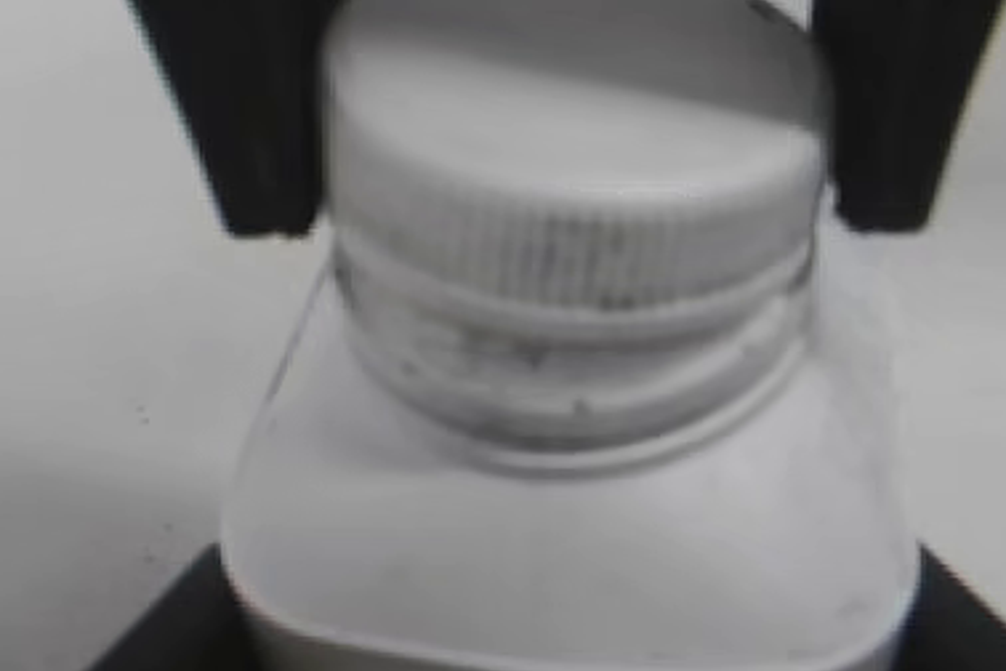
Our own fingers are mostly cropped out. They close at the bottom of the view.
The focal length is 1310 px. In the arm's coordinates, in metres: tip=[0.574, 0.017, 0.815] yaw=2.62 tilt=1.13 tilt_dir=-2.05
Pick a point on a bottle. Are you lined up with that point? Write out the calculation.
Bottle: pixel (570, 555)
Where the gripper would land if it went straight down: (561, 652)
Offset right in the image ≈ 0.003 m
Offset up in the image ≈ -0.010 m (as if seen from straight overhead; perspective puts the point's pixel above the landing spot)
Image right, in the arm's axes = (cos(yaw), sin(yaw)) = (cos(2.62), sin(2.62)) = (-0.867, 0.498)
Image up, in the arm's axes = (-sin(yaw), cos(yaw)) = (-0.498, -0.867)
Move = offset right × image right + offset up × image up = 0.003 × (-0.867, 0.498) + (-0.010) × (-0.498, -0.867) = (0.002, 0.010) m
New position = tip + move = (0.574, 0.017) + (0.002, 0.010) = (0.576, 0.027) m
Distance to move = √(0.002² + 0.010²) = 0.010 m
Lined up (within 0.02 m)? 0.010 < 0.02, so yes
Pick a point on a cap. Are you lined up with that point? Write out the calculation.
Cap: pixel (576, 129)
Where the gripper would land if it went straight down: (561, 652)
Offset right in the image ≈ 0.006 m
Offset up in the image ≈ 0.006 m
Image right, in the arm's axes = (cos(yaw), sin(yaw)) = (cos(2.62), sin(2.62)) = (-0.867, 0.498)
Image up, in the arm's axes = (-sin(yaw), cos(yaw)) = (-0.498, -0.867)
Move = offset right × image right + offset up × image up = 0.006 × (-0.867, 0.498) + 0.006 × (-0.498, -0.867) = (-0.008, -0.002) m
New position = tip + move = (0.574, 0.017) + (-0.008, -0.002) = (0.566, 0.015) m
Distance to move = √((-0.008)² + (-0.002)²) = 0.008 m
Lined up (within 0.02 m)? 0.008 < 0.02, so yes
